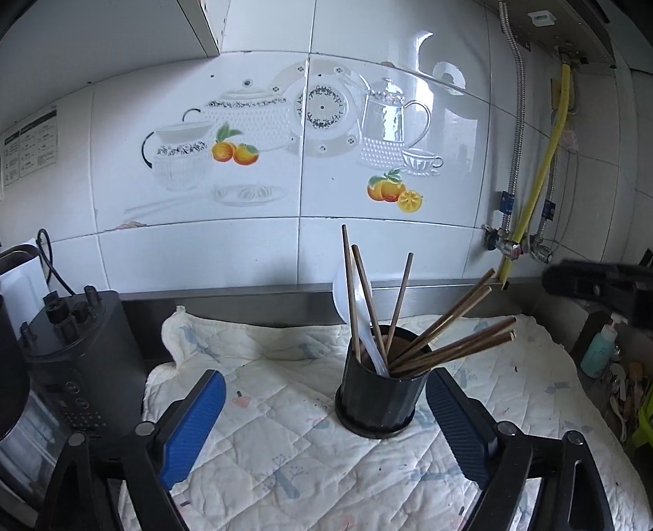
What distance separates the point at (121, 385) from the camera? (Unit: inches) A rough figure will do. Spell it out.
ten inches
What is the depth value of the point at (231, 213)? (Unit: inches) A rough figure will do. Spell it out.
fifteen inches
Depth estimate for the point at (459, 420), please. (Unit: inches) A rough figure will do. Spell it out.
three inches
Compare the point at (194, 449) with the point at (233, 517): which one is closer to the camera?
the point at (194, 449)
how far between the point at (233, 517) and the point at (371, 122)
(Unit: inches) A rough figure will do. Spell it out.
twenty-one inches
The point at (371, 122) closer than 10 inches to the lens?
no
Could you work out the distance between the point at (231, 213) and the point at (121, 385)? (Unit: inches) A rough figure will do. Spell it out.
eleven inches
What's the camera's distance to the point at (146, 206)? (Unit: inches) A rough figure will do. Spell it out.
thirteen inches
